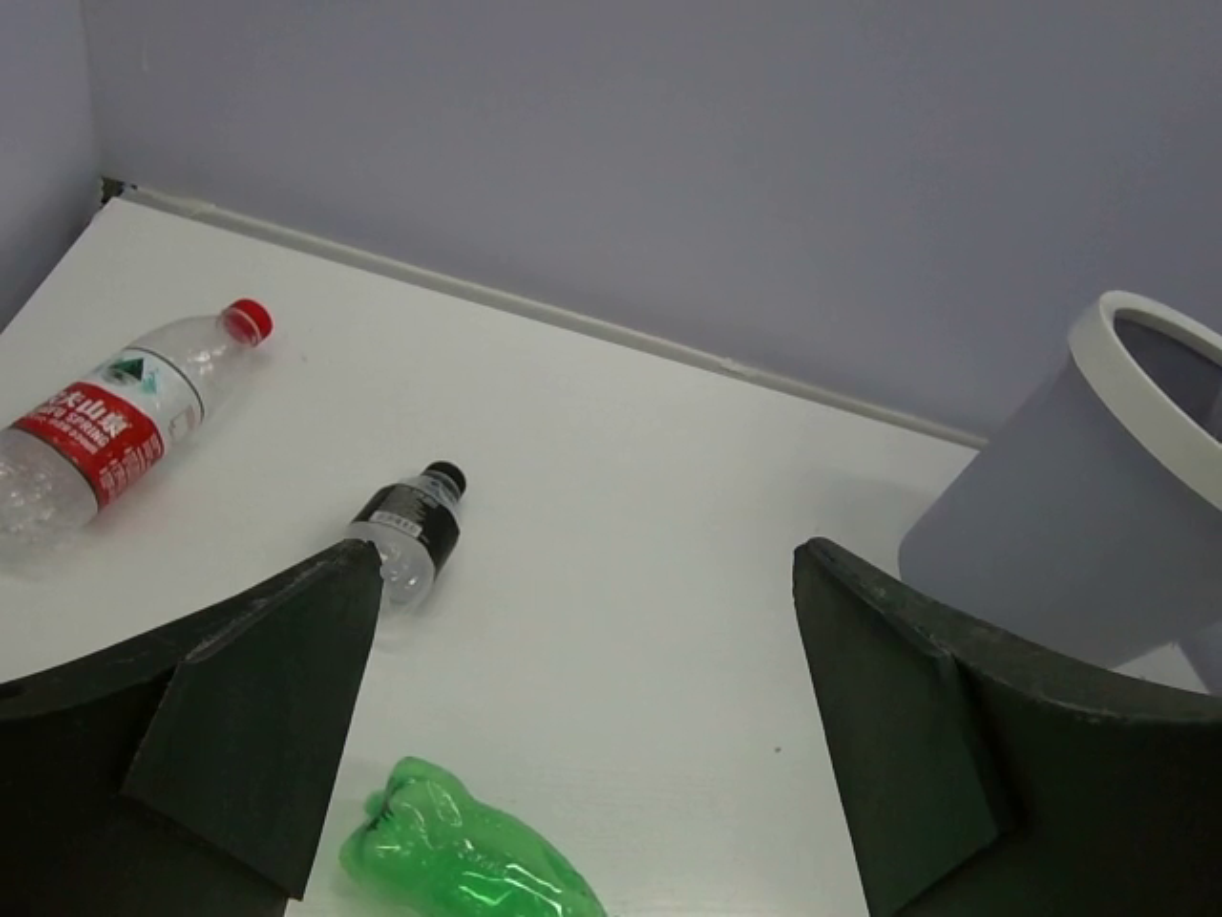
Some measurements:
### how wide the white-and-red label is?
0.080 metres

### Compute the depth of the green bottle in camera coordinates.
0.333 metres

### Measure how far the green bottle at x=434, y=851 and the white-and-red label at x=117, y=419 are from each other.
0.291 metres

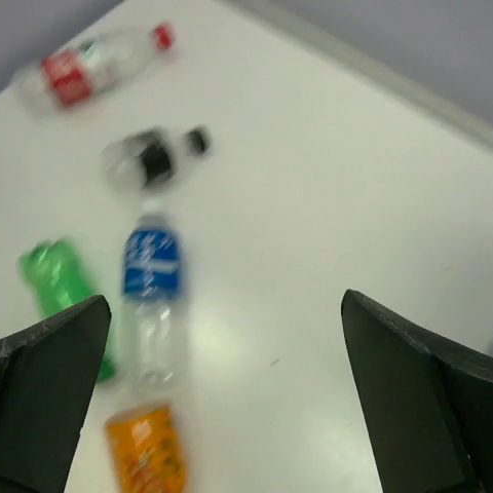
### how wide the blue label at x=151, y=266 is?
0.059 metres

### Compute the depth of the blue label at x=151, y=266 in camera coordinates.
0.438 metres

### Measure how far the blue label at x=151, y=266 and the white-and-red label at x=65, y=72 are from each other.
0.317 metres

